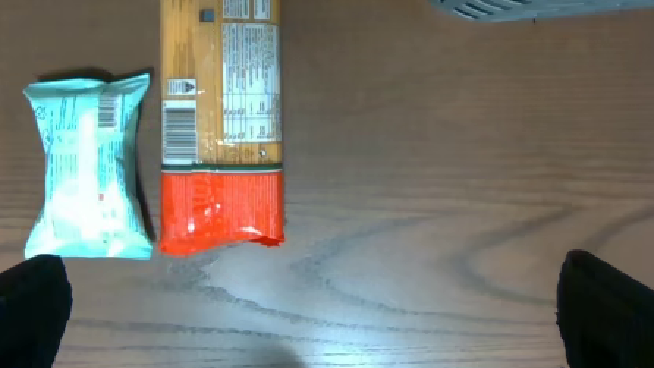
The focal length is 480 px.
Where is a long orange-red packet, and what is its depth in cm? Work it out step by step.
Position in the image: (222, 54)
Edge pixels: (162, 52), (280, 52)
Apparent span = 280 - 162 = 118 px
Physical span ~ 8.2 cm
Distance = focal length * physical span / apparent span = 480 * 8.2 / 118 = 33.4 cm
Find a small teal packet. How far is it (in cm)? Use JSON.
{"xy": [90, 166], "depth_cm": 31.6}
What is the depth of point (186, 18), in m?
0.321
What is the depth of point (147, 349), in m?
0.350
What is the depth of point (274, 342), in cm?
35.3
